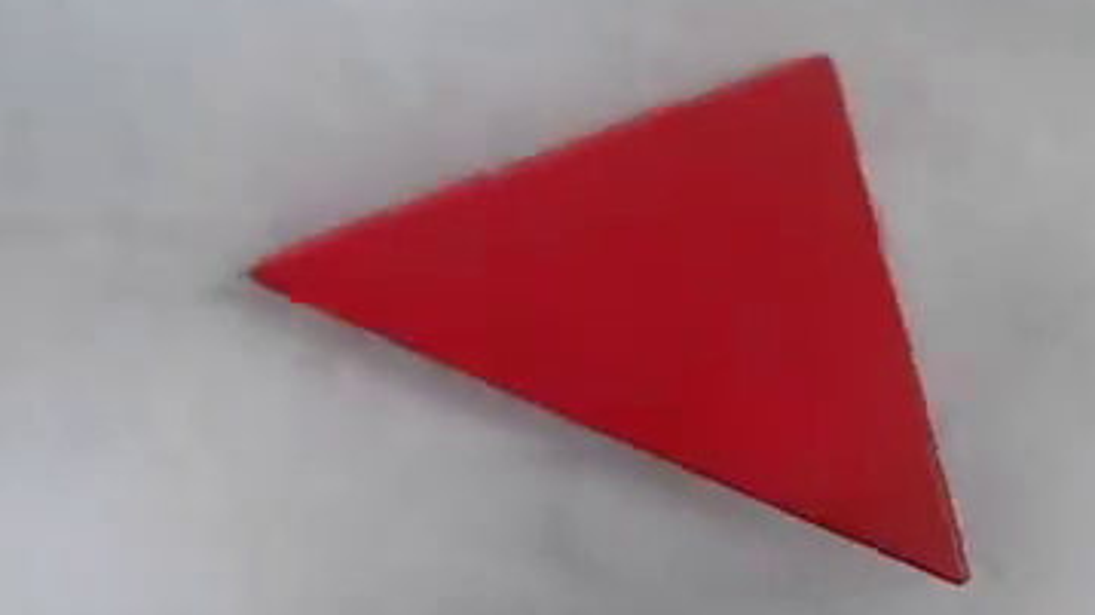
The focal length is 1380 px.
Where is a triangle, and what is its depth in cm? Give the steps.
Location: (662, 310)
Opposite edges: (606, 433), (761, 70)
Size in pixels = √((761 − 606)² + (433 − 70)²) = 395 px
Physical size ≈ 4.4 cm
Depth = focal length × physical size ÷ size in pixels = 1380 × 4.4 ÷ 395 = 15.4 cm
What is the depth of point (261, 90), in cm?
15.6
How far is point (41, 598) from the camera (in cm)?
17.5
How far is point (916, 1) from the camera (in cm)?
15.5
